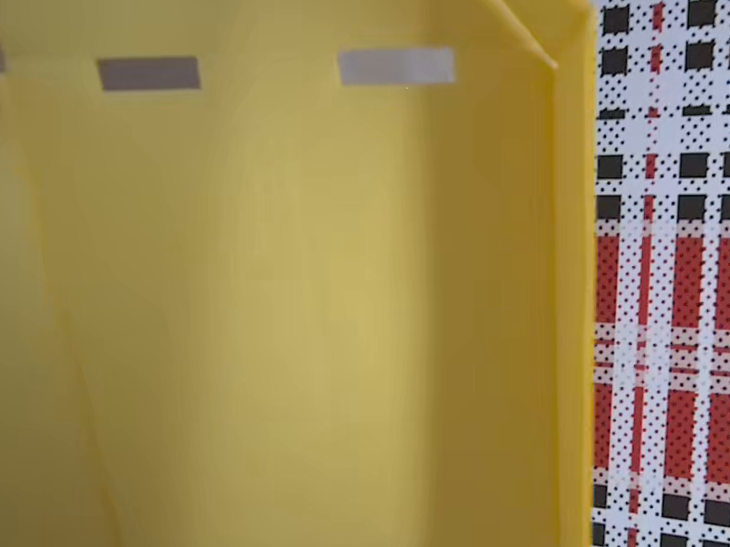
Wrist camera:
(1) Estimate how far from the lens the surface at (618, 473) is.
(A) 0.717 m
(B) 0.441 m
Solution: (B)
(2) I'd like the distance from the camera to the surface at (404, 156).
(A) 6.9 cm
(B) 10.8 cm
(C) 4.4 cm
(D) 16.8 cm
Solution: (B)
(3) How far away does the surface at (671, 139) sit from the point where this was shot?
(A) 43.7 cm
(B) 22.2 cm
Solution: (A)
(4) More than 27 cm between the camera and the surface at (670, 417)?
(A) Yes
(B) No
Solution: (A)
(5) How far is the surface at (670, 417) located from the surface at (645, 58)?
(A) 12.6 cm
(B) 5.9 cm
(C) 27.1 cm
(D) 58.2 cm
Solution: (C)
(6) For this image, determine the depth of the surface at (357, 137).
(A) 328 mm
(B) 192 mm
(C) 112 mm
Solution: (C)
